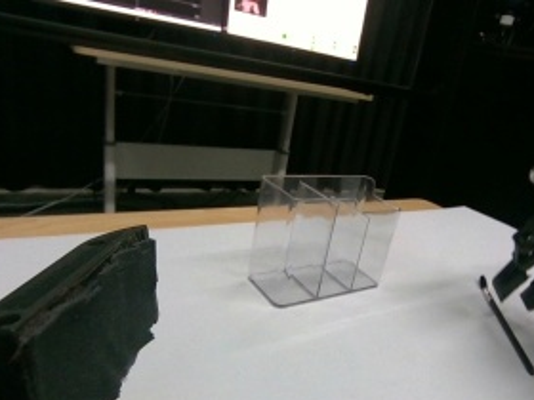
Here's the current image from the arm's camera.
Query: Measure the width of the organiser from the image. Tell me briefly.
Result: About 5.2 inches.
